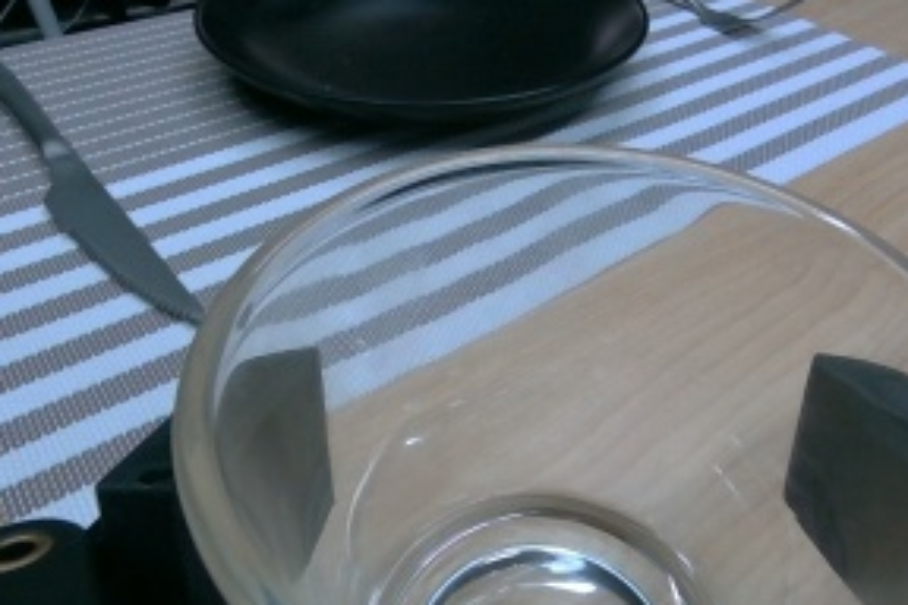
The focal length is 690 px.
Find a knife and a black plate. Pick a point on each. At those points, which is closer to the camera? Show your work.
Knife: at (89, 215), depth: about 24.4 cm
Black plate: at (436, 58), depth: about 33.1 cm
Comparison: 24.4 < 33.1
Answer: knife
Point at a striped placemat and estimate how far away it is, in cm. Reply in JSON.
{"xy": [212, 162], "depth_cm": 27.5}
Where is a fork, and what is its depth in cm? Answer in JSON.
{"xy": [729, 23], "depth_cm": 38.6}
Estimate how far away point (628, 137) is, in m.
0.298
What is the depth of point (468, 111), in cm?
26.9
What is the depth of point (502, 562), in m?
0.146
